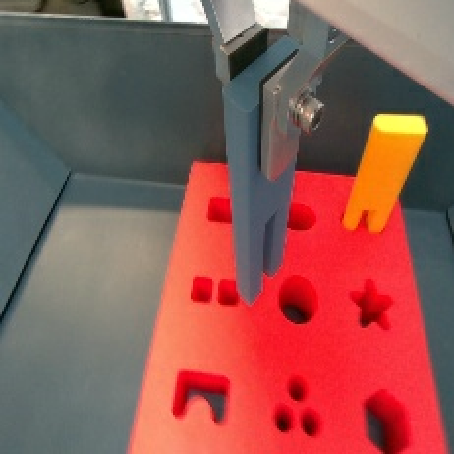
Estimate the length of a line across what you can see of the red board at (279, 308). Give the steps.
True size ≈ 23.0 cm
Edge pixels: (160, 308), (419, 308)
Size in pixels = 419 − 160 = 259 px
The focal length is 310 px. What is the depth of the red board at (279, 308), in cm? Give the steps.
Depth = focal length × true size ÷ size in pixels = 310 × 23.0 ÷ 259 = 27.5 cm
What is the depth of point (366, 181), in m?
0.268
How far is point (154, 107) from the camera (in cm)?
35.2
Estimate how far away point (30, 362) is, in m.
0.298
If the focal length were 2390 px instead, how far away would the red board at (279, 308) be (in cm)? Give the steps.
Depth = focal length × true size ÷ size in pixels = 2390 × 23.0 ÷ 259 = 212.2 cm
